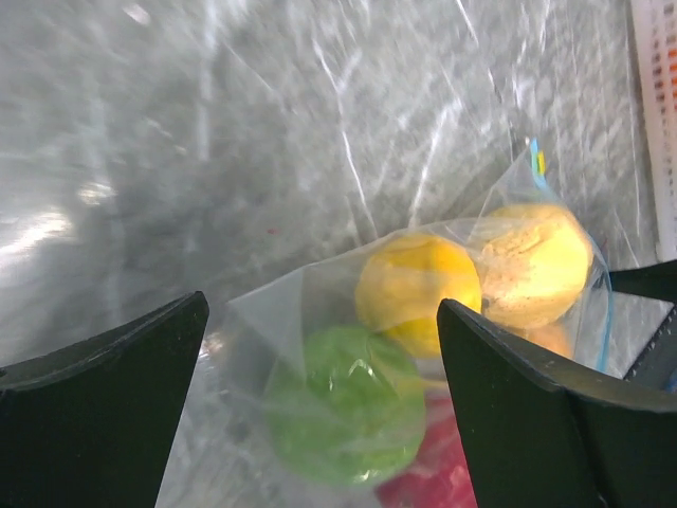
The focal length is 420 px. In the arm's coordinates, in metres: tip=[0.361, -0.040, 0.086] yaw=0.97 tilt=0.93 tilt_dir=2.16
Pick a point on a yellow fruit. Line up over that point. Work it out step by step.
Yellow fruit: at (419, 270)
Going straight down, the gripper lands at: (262, 285)
Error right in the image ≈ 0.060 m
Error up in the image ≈ 0.010 m
Image right, in the arm's axes = (cos(yaw), sin(yaw)) = (cos(0.97), sin(0.97)) = (0.565, 0.825)
Image up, in the arm's axes = (-sin(yaw), cos(yaw)) = (-0.825, 0.565)
Move = error right × image right + error up × image up = 0.060 × (0.565, 0.825) + 0.010 × (-0.825, 0.565) = (0.026, 0.055) m
New position = tip + move = (0.361, -0.040) + (0.026, 0.055) = (0.387, 0.015) m
Distance to move = √(0.026² + 0.055²) = 0.061 m
Lined up already (within 0.02 m)? 0.061 ≥ 0.02, so no
